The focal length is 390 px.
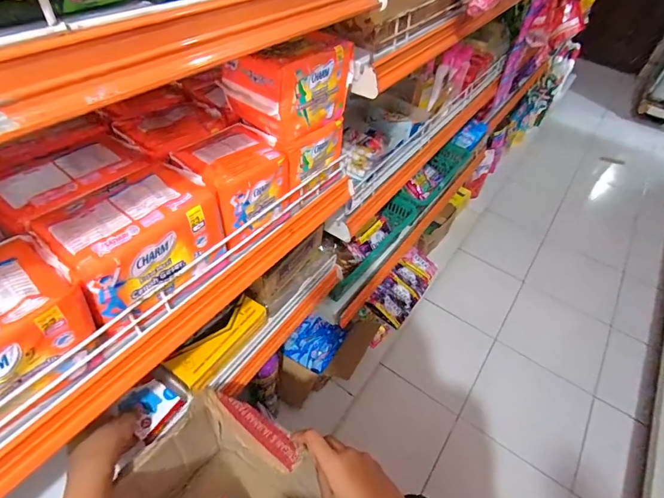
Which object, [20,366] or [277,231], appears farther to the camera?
[277,231]

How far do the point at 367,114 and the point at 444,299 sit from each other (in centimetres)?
73.1

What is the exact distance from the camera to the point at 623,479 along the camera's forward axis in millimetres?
976

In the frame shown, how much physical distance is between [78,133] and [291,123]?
8.66 inches

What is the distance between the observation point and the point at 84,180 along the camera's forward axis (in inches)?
13.98

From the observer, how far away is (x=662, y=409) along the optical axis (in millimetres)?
1072

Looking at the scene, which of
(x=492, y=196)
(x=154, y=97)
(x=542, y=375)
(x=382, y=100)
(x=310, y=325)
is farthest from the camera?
(x=492, y=196)

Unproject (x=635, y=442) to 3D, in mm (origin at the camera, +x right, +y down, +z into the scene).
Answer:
(801, 509, 1037)

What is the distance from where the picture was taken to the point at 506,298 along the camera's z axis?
4.787 ft

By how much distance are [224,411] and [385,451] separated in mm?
709

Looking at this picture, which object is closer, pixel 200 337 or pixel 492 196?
pixel 200 337

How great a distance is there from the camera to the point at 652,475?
968 millimetres

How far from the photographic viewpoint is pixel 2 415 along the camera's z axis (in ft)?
0.936

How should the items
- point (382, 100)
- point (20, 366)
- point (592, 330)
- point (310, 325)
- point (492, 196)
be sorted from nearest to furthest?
point (20, 366) < point (382, 100) < point (310, 325) < point (592, 330) < point (492, 196)

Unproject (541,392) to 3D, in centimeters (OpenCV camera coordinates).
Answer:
(62.4, 42.8, 116.9)

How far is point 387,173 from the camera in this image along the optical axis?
0.734 metres

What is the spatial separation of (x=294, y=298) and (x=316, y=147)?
0.250 meters

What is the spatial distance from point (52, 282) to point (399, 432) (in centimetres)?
97.9

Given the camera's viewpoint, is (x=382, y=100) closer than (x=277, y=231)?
No

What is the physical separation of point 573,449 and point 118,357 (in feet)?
3.899

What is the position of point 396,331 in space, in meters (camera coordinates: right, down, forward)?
(0.183, 0.233, 1.111)

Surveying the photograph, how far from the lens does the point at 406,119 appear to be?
2.699 ft

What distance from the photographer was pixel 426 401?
3.550 feet
